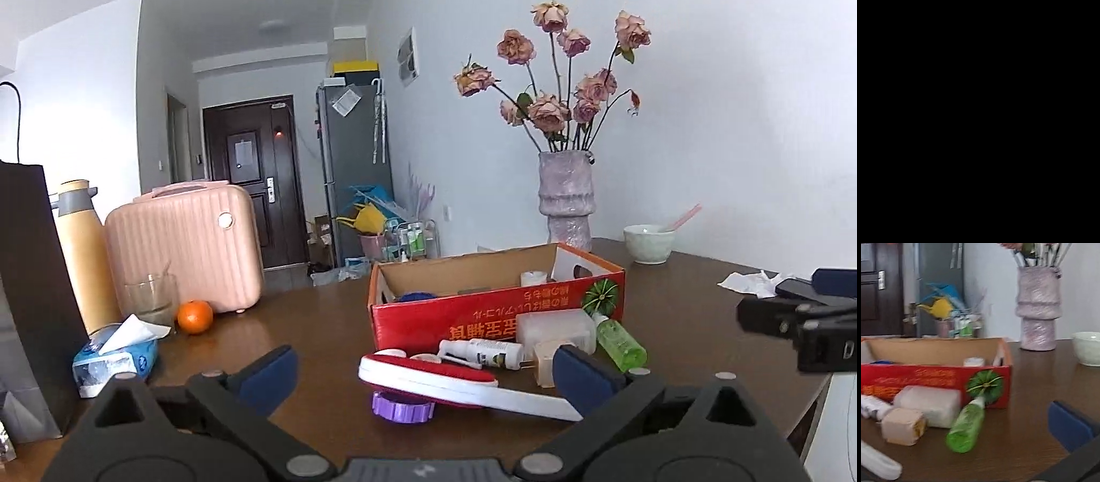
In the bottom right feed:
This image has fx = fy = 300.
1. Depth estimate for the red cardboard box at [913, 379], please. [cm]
About 46.1 cm
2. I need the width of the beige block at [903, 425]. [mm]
About 59 mm
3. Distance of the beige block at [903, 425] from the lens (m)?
About 0.349 m
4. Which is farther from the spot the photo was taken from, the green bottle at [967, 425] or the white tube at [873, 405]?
The white tube
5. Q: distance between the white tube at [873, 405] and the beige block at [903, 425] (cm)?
About 8.9 cm
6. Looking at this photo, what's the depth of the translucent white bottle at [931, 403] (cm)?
About 40.1 cm
